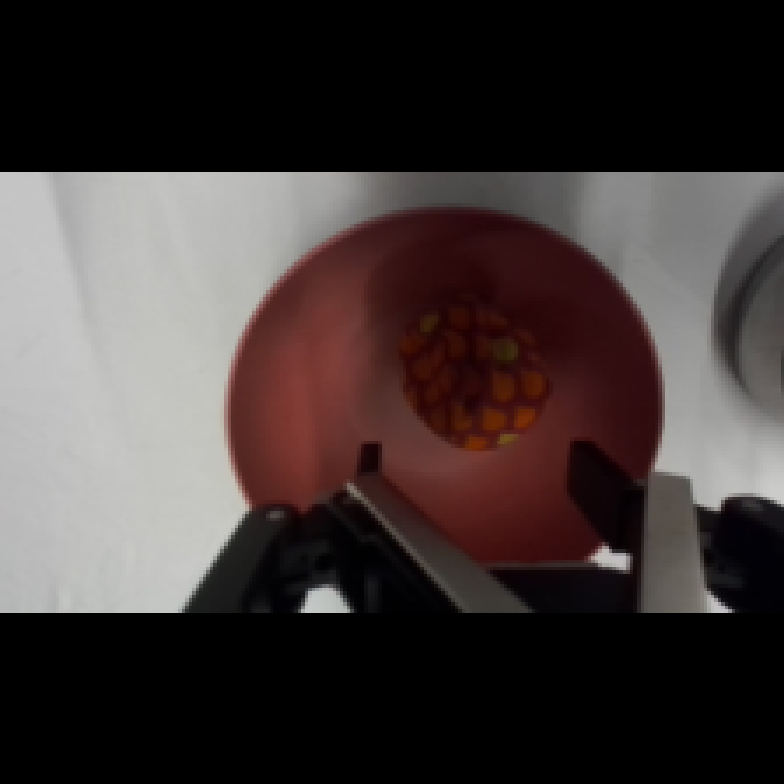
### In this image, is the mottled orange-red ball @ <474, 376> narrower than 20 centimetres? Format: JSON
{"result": true}

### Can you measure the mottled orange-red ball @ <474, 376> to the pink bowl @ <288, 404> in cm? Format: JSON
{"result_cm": 9.0}

